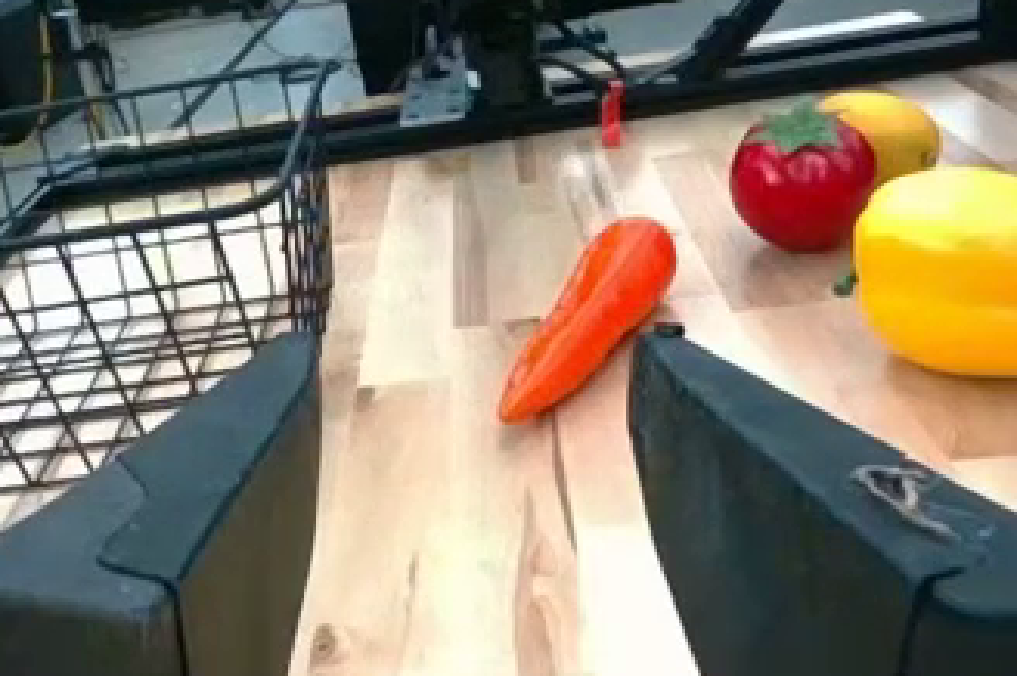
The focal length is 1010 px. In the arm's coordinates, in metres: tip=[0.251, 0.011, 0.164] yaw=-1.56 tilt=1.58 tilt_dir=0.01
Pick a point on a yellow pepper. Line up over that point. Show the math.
Yellow pepper: at (981, 249)
Spot straight below the gripper: below the picture
Error right in the picture ≈ 0.185 m
Error up in the picture ≈ 0.235 m
Picture right, in the arm's axes = (cos(yaw), sin(yaw)) = (cos(-1.56), sin(-1.56)) = (0.011, -1.000)
Picture up, in the arm's axes = (-sin(yaw), cos(yaw)) = (1.000, 0.011)
Move = error right · picture right + error up · picture up = 0.185 · (0.011, -1.000) + 0.235 · (1.000, 0.011) = (0.237, -0.182) m
Goal = tip + move = (0.251, 0.011) + (0.237, -0.182) = (0.488, -0.171) m
Length of the move = √(0.237² + (-0.182)²) = 0.299 m
Lined up before moving (within 0.02 m)? 0.299 ≥ 0.02, so no
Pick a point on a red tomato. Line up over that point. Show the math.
Red tomato: at (801, 172)
Spot straight below the gripper: below the picture
Error right in the picture ≈ 0.168 m
Error up in the picture ≈ 0.362 m
Picture right, in the arm's axes = (cos(yaw), sin(yaw)) = (cos(-1.56), sin(-1.56)) = (0.011, -1.000)
Picture up, in the arm's axes = (-sin(yaw), cos(yaw)) = (1.000, 0.011)
Move = error right · picture right + error up · picture up = 0.168 · (0.011, -1.000) + 0.362 · (1.000, 0.011) = (0.364, -0.164) m
Goal = tip + move = (0.251, 0.011) + (0.364, -0.164) = (0.615, -0.153) m
Length of the move = √(0.364² + (-0.164)²) = 0.399 m
Lined up before moving (within 0.02 m)? 0.399 ≥ 0.02, so no
